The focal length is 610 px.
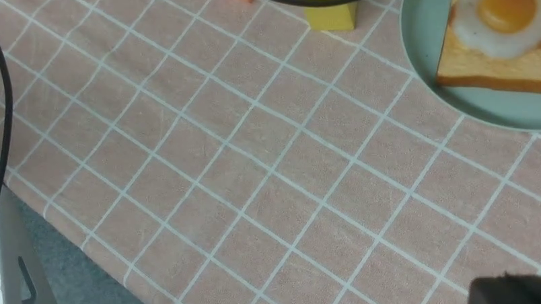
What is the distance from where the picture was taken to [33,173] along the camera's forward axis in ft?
1.820

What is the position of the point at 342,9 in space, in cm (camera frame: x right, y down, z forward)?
(6.0, -12.0, 51.6)

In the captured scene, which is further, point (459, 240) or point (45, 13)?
point (45, 13)

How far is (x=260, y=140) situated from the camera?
1.712 feet

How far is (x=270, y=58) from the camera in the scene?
21.64 inches

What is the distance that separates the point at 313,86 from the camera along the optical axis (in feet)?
1.739

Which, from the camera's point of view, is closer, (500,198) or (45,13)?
(500,198)

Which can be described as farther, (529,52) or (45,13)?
(45,13)

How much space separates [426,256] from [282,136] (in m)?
0.153

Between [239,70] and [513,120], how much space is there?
23.2 centimetres

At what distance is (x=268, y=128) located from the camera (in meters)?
0.524

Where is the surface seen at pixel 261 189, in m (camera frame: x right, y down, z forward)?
(-0.008, 0.031, 0.505)

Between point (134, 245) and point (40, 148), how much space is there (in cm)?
14.0

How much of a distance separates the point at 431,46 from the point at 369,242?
175 millimetres

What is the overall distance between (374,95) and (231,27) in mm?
151

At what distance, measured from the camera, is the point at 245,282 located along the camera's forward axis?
479 millimetres

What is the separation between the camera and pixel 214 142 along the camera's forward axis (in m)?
0.530

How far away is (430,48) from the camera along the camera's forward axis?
516mm

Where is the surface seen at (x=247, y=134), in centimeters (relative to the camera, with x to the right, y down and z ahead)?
(-1.9, -1.5, 52.6)

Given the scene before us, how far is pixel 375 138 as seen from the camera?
502 millimetres

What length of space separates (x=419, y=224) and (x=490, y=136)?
3.57 inches
